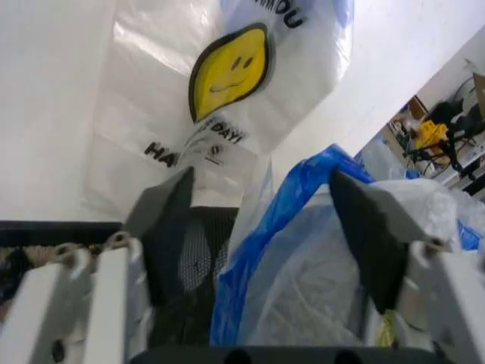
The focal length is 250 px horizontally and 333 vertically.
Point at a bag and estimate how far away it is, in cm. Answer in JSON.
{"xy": [209, 80], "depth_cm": 25.8}
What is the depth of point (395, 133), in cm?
326.0
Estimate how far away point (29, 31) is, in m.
0.23
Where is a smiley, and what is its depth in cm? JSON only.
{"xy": [229, 71], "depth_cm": 27.9}
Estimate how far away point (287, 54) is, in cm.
33.8
